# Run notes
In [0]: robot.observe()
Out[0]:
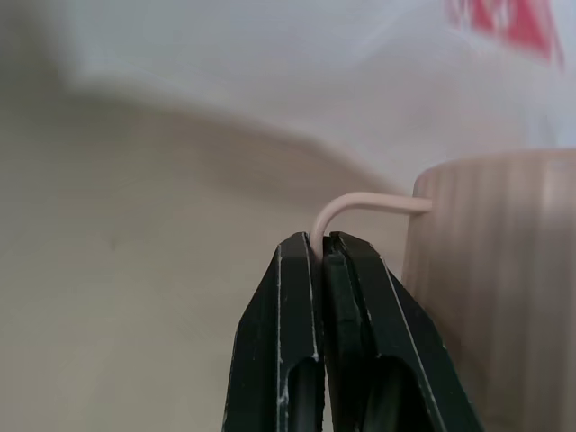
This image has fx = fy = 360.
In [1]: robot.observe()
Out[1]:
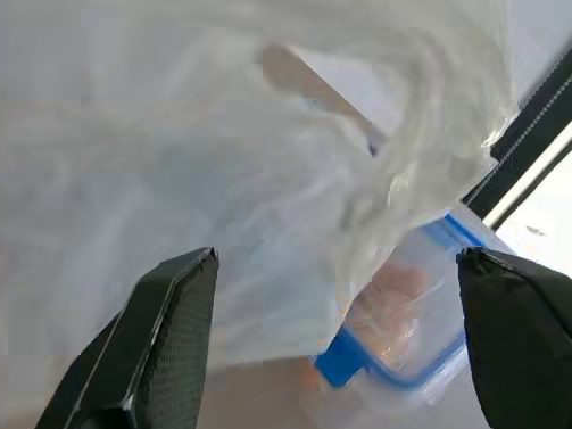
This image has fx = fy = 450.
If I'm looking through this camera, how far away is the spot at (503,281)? 78 mm
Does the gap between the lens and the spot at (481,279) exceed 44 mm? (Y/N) Y
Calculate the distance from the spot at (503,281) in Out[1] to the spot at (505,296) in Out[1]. 3 mm
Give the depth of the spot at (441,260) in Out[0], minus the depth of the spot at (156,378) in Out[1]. 23 mm
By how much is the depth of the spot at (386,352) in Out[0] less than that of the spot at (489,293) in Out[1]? 25 mm
